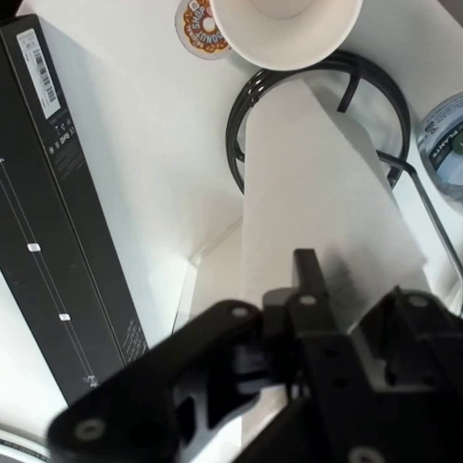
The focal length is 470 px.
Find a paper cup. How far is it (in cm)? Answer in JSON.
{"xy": [285, 34], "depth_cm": 35.2}
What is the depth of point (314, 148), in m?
0.259
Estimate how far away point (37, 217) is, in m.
0.417
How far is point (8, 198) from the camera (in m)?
0.408
